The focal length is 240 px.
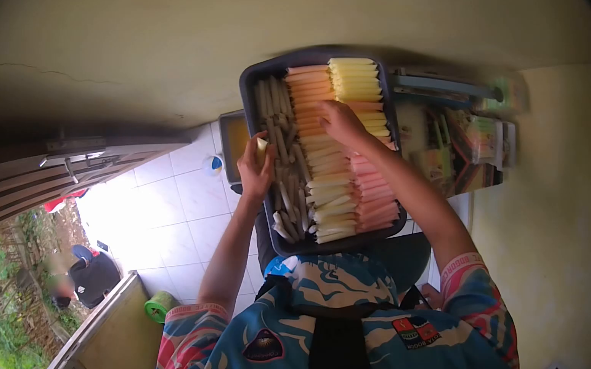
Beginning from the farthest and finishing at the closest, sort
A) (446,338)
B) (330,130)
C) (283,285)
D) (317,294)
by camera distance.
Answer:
(330,130) > (283,285) > (317,294) > (446,338)

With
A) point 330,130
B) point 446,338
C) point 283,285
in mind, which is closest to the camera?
point 446,338

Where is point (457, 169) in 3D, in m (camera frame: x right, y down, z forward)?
(0.609, -0.068, 0.730)

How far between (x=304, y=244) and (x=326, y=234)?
0.064m

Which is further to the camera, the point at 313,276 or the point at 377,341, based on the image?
the point at 313,276

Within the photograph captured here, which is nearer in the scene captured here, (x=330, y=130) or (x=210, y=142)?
(x=330, y=130)

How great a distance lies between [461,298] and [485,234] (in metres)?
1.358

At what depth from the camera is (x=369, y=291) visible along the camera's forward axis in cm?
39.8

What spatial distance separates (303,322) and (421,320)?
156mm

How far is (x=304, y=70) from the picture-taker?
0.548m

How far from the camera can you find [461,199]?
1.181m

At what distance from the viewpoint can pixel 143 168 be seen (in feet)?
4.341

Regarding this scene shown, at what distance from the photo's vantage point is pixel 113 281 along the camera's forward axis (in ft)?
5.222

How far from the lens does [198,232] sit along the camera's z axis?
4.642ft

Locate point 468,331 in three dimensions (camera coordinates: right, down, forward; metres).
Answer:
(0.202, 0.165, 0.173)

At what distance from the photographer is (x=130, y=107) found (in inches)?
24.94

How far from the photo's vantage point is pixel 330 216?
60.0cm

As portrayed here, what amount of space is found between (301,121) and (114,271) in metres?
2.309

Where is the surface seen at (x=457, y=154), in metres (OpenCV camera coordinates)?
(0.605, -0.122, 0.723)

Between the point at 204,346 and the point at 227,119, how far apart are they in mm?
1191

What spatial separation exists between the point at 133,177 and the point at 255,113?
1.267 meters

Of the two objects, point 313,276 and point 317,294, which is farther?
point 313,276

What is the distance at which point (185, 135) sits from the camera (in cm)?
121.1
